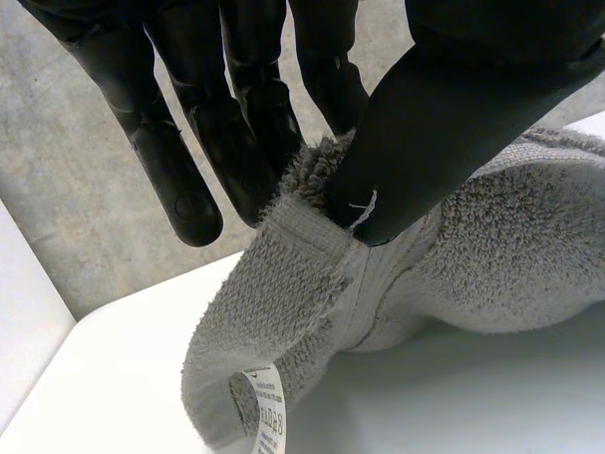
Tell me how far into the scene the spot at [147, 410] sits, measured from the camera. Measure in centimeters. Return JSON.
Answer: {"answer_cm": 36.9}
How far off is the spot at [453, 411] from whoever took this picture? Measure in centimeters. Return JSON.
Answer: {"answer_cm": 25.1}
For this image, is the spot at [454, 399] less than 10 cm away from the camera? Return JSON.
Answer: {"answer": false}
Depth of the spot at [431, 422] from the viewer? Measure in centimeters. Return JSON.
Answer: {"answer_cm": 25.1}
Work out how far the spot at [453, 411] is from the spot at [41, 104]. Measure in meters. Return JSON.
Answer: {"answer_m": 0.639}
